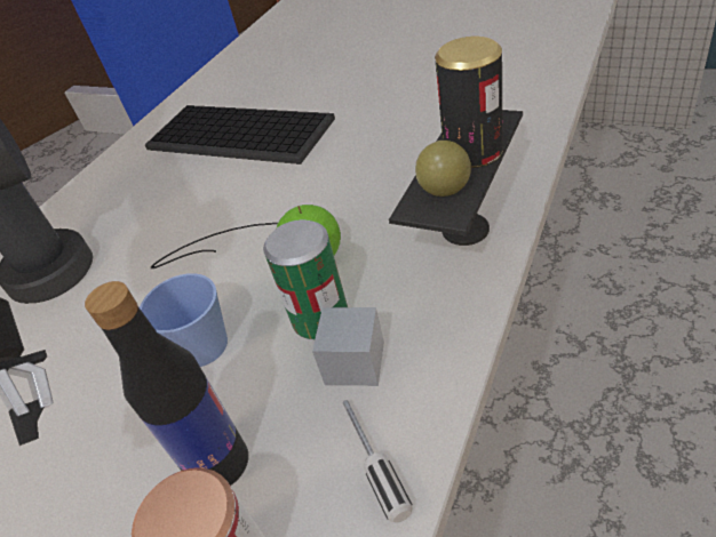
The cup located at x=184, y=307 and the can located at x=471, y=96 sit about 385 mm from each other.
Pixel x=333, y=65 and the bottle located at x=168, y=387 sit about 844 mm from each other.
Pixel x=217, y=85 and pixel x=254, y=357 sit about 704 mm from each other.
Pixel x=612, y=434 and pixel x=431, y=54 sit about 915 mm from each other.
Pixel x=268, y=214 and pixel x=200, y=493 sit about 474 mm from each other.
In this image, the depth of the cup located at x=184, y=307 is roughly 679 mm.
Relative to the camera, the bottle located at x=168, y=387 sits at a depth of 452 mm.
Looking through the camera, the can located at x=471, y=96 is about 595 mm away.
